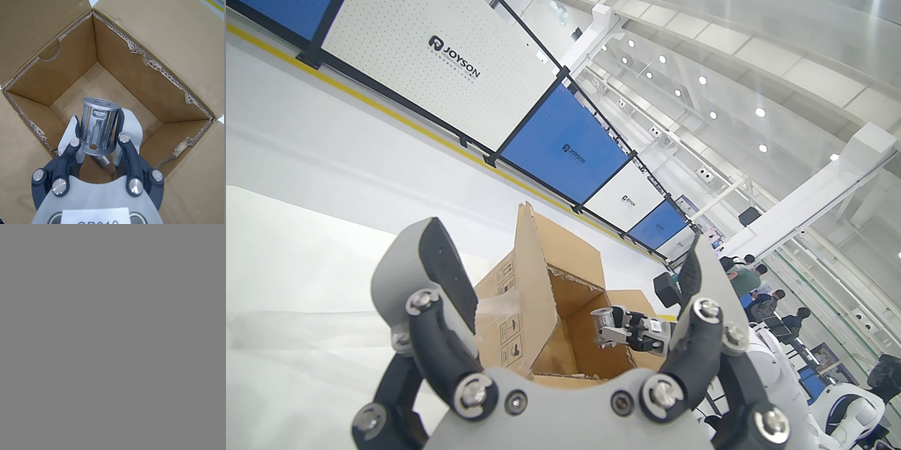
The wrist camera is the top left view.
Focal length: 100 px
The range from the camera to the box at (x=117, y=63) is 26.4 cm.
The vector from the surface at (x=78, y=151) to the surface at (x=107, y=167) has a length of 23.8 cm.
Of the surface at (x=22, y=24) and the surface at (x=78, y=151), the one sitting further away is the surface at (x=22, y=24).
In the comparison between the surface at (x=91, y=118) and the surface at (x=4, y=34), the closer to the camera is the surface at (x=91, y=118).
